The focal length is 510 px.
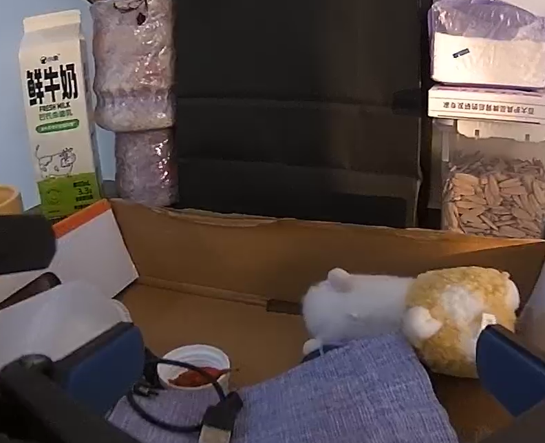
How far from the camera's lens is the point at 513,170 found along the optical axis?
0.409 m

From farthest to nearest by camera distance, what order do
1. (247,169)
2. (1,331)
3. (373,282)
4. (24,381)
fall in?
(247,169)
(373,282)
(1,331)
(24,381)

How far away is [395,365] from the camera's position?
0.220 metres

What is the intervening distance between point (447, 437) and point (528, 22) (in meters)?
0.322

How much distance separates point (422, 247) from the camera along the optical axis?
1.020 feet

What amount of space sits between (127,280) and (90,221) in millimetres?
57

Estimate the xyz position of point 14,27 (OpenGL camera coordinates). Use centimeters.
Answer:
(-43.3, 31.4, -72.6)

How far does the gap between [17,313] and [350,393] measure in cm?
16.1

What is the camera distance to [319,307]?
0.956 feet

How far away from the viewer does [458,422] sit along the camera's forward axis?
0.789ft

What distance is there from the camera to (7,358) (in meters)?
0.203

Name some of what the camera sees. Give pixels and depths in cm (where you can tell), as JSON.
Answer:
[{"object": "black USB cable", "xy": [207, 419]}, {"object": "white cap", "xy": [195, 364]}, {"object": "blue cloth", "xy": [337, 406], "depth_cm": 20.5}, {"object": "seed jar", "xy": [495, 184], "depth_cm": 41.1}]

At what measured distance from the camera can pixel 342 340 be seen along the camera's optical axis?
0.276 meters

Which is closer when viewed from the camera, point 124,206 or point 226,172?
point 124,206

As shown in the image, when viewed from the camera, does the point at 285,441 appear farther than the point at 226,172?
No

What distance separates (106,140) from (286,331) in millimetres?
401

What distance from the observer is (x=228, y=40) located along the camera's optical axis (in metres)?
0.479

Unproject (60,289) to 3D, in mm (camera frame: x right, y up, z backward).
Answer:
(-99, -31, -222)
